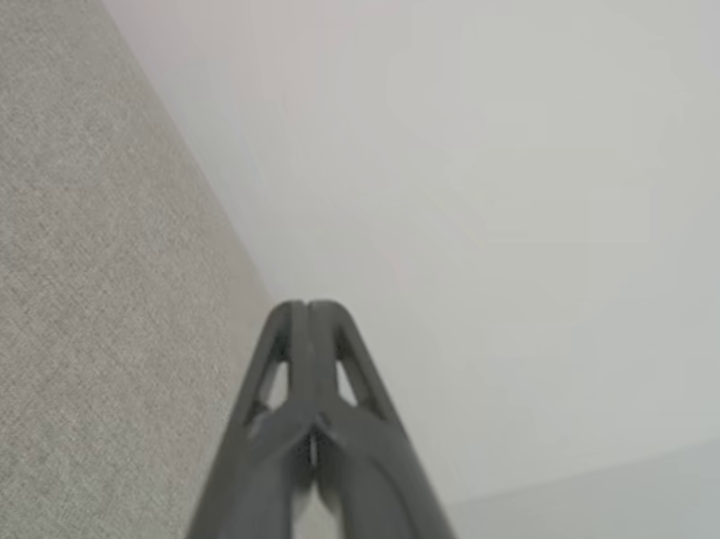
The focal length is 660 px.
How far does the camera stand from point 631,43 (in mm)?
549

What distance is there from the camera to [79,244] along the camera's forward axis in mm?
264

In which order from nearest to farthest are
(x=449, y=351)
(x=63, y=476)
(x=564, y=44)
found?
(x=63, y=476), (x=564, y=44), (x=449, y=351)

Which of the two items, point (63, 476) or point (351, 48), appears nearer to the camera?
point (63, 476)

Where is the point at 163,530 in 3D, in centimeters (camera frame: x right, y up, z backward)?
(-7.6, -10.1, -25.6)

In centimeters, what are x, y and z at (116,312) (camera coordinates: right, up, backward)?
(-10.3, -1.8, -27.3)

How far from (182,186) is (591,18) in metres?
0.38

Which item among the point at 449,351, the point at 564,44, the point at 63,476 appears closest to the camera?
the point at 63,476

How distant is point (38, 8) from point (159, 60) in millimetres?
290

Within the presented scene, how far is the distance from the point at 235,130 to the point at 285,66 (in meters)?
0.08

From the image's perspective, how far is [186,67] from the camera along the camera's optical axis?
58.2 centimetres

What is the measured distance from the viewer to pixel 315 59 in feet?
1.88

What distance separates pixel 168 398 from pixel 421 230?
0.42 metres

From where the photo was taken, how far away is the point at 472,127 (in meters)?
0.60

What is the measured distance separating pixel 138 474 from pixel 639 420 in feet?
2.29

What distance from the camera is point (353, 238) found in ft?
2.25

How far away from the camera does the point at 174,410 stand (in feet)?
0.94

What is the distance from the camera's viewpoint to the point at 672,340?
0.73 meters

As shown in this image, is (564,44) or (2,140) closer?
(2,140)

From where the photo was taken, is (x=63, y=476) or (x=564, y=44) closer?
(x=63, y=476)

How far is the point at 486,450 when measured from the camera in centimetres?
86.2

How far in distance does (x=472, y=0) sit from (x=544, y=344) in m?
0.39

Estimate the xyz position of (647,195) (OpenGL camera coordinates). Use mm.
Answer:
(268, 71, -631)
